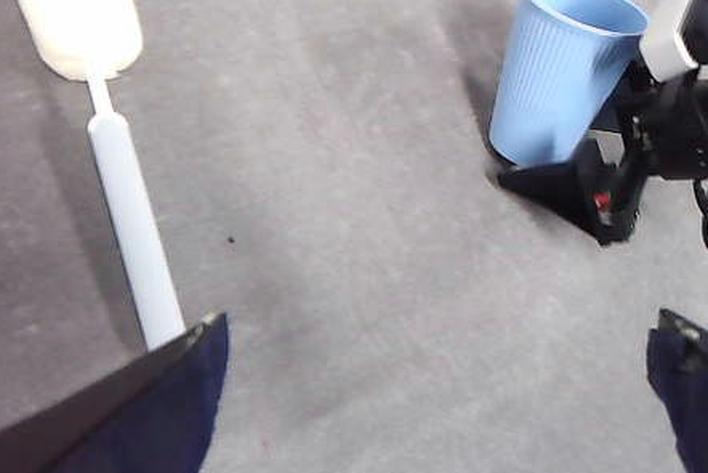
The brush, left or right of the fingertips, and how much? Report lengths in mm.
160 left
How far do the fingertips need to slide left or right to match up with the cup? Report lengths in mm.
68 right
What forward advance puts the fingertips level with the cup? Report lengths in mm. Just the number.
323
